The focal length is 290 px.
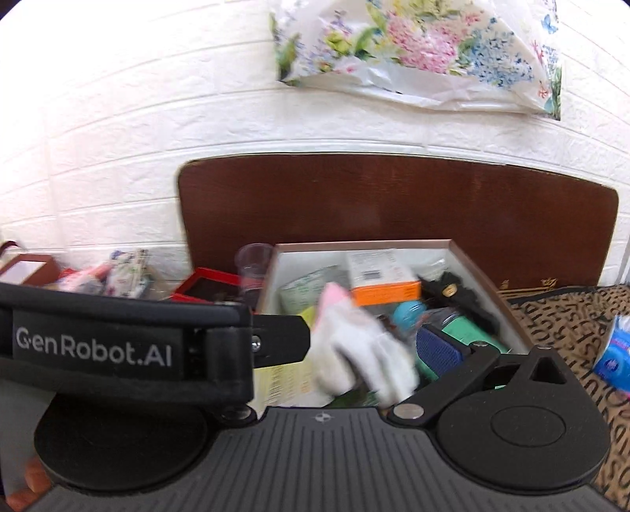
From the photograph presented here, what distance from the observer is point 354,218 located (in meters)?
0.418

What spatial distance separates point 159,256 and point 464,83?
0.557m

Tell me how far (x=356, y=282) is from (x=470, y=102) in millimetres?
311

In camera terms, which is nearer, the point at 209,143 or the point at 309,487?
the point at 309,487

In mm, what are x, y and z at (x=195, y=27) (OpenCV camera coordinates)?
(-188, -335, 306)

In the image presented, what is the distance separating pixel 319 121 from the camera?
1.254ft

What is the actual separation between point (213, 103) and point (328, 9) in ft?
0.684

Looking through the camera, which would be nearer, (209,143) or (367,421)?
(367,421)

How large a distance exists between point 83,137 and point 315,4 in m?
0.437

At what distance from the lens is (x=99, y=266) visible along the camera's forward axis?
0.395 m

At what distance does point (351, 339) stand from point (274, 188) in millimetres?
252

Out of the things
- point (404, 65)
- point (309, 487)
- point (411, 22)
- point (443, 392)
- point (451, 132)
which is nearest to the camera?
point (309, 487)

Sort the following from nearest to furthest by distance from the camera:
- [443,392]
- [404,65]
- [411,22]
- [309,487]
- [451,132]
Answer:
1. [309,487]
2. [443,392]
3. [411,22]
4. [404,65]
5. [451,132]

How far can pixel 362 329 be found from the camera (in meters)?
0.240

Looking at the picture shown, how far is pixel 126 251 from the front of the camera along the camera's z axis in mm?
456

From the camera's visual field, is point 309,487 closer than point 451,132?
Yes

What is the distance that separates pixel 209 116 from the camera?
37.1cm

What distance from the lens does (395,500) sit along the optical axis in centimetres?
3.3

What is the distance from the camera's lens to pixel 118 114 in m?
0.352

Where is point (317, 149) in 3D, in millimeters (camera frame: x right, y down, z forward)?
(-9, -149, 399)

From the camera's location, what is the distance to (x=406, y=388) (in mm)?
215

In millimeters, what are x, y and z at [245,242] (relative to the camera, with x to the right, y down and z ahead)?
(-117, -20, 432)

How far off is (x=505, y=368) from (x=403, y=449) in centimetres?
5.2
